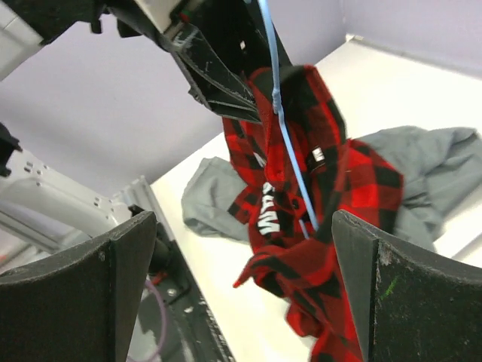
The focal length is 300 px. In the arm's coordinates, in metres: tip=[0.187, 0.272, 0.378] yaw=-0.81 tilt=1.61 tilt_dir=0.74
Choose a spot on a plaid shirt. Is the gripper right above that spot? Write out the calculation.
Plaid shirt: pixel (305, 280)
Spot straight below the gripper: (341, 352)
Offset right in the picture ≈ -0.001 m
Offset up in the picture ≈ 0.024 m
Picture right, in the arm's axes = (cos(yaw), sin(yaw)) = (cos(-0.81), sin(-0.81)) = (0.689, -0.724)
Picture up, in the arm's axes = (-sin(yaw), cos(yaw)) = (0.724, 0.689)
Move = offset right × picture right + offset up × picture up = -0.001 × (0.689, -0.724) + 0.024 × (0.724, 0.689) = (0.017, 0.017) m
New position = tip + move = (0.187, 0.272) + (0.017, 0.017) = (0.204, 0.289) m
Distance to move = √(0.017² + 0.017²) = 0.024 m
Lined up (within 0.02 m)? 0.024 ≥ 0.02, so no
